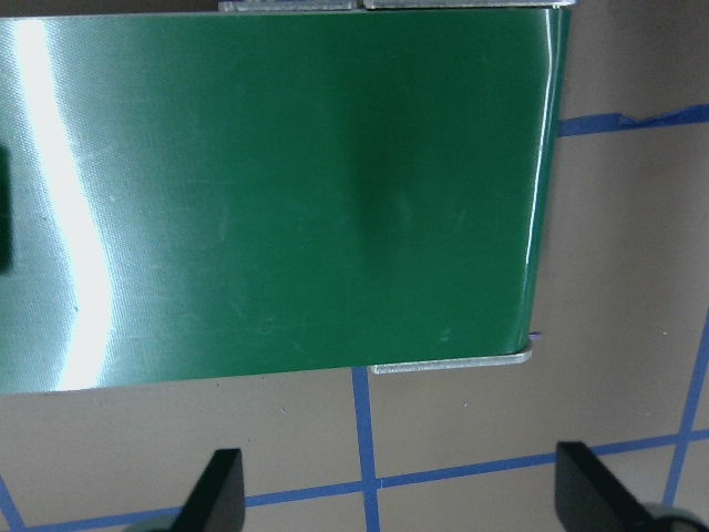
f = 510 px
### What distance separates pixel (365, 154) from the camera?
Around 20.4cm

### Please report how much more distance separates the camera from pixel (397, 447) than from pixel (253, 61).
Around 17.6cm

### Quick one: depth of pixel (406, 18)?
Around 18.6cm

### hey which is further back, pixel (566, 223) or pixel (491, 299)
Pixel (566, 223)

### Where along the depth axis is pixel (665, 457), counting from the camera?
Around 39.7cm

